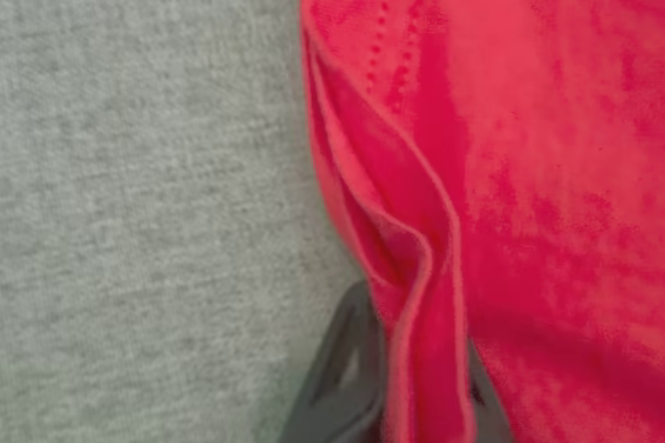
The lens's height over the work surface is 0.096 m.
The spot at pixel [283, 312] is 0.000 m above the work surface.
